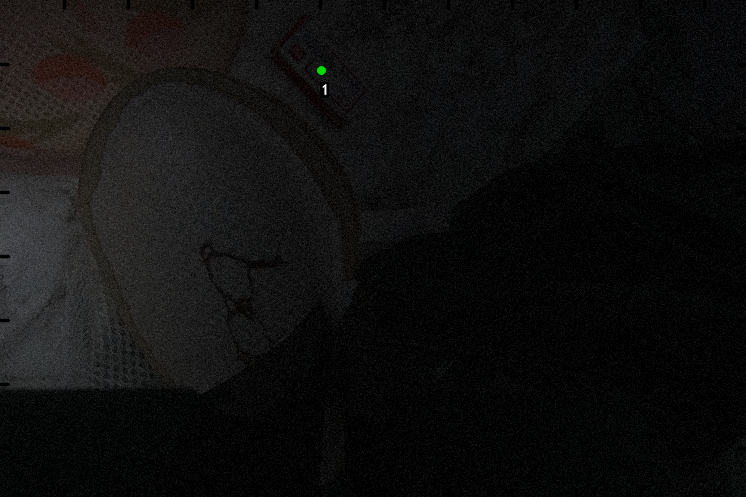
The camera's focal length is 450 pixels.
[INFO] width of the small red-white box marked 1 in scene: 3.9 cm
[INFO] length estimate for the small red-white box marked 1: 7.1 cm
